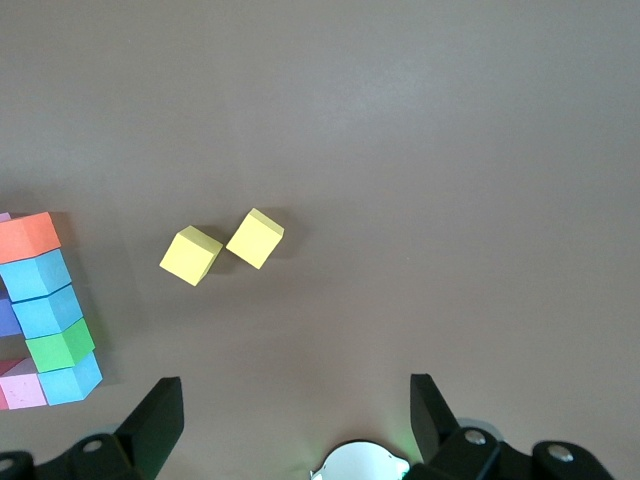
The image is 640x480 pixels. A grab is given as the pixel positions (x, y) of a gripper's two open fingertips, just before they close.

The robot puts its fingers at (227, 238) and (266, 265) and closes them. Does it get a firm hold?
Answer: Yes

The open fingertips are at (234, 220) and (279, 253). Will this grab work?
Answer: Yes

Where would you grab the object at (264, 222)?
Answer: [[235, 222], [278, 251]]

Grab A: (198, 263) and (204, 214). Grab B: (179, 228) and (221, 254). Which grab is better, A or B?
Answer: B

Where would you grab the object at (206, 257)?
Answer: [[170, 240], [216, 267]]

